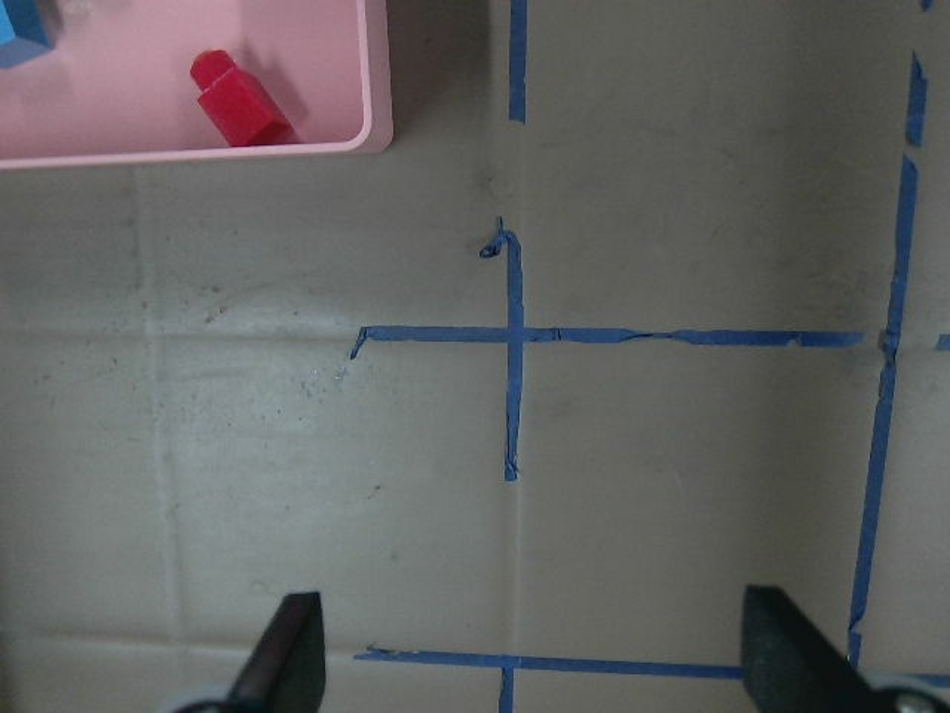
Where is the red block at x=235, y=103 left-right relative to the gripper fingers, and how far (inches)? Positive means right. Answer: -6.2
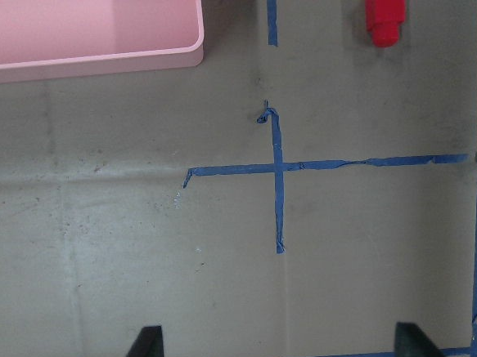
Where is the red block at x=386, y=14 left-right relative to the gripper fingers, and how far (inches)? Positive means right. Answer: 5.0
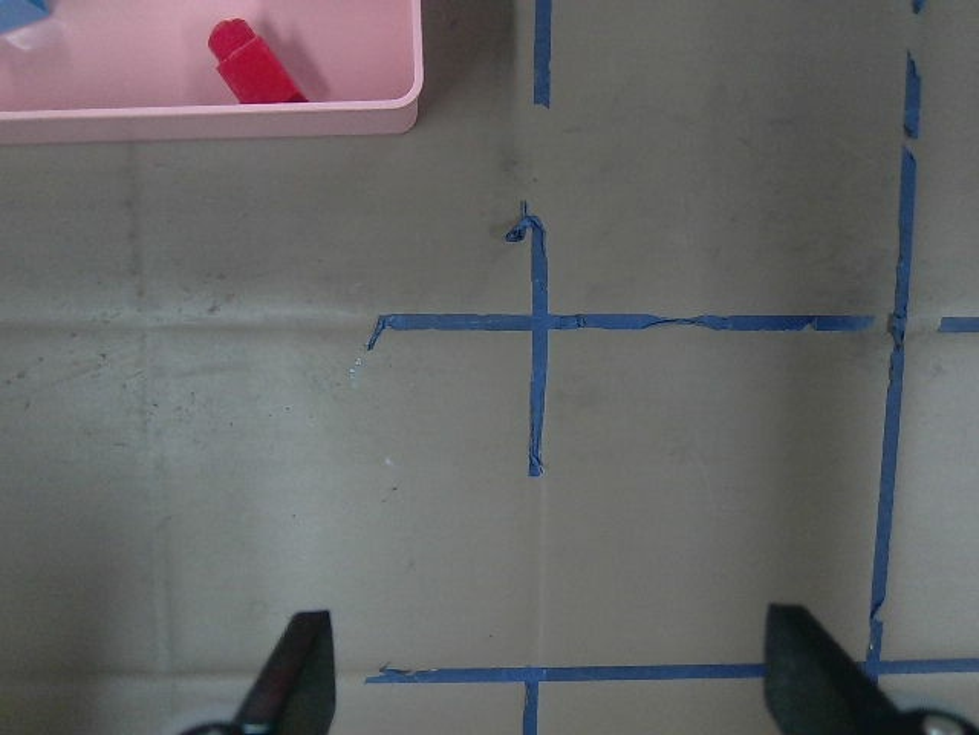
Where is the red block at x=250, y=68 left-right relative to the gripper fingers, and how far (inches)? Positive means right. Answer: -5.9
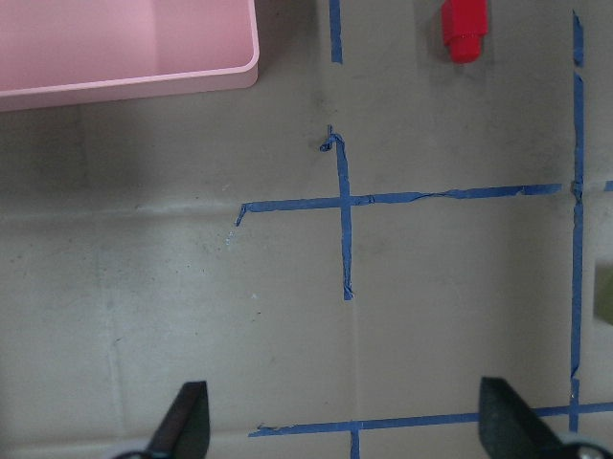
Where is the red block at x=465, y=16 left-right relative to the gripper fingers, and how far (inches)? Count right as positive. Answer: 5.0
